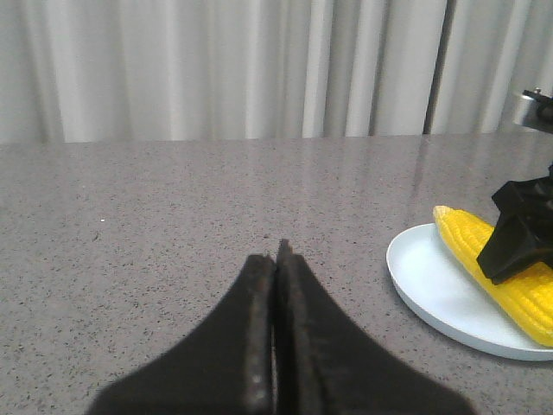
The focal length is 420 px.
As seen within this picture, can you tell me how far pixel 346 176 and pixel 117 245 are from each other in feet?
1.096

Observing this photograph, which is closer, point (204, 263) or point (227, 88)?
point (204, 263)

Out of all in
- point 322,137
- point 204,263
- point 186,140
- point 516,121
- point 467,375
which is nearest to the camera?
point 467,375

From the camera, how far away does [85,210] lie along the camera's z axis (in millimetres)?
507

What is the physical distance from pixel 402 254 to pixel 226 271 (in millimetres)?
173

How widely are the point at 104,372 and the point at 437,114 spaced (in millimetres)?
742

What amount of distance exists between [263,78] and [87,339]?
20.81 inches

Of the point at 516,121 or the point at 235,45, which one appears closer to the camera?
the point at 516,121

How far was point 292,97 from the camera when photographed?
2.541 feet

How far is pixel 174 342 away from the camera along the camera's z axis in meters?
0.336

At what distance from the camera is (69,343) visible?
0.320m

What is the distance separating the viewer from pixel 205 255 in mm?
429

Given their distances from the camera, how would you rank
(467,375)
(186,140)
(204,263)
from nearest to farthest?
1. (467,375)
2. (204,263)
3. (186,140)

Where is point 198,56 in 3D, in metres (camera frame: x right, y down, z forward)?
(-0.131, -0.219, 0.707)

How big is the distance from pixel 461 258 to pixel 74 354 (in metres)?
0.335

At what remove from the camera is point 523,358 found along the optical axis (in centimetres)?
31.0

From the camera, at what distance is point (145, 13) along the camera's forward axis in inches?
26.19

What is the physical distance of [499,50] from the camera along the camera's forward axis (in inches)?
31.38

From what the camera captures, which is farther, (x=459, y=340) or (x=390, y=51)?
(x=390, y=51)

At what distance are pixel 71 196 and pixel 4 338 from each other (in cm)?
24.6

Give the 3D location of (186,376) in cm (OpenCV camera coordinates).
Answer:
(-1.3, 2.7, 6.2)

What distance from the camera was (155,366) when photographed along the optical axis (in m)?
0.065

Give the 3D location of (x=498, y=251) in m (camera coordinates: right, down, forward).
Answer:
(0.176, 0.050, 0.340)
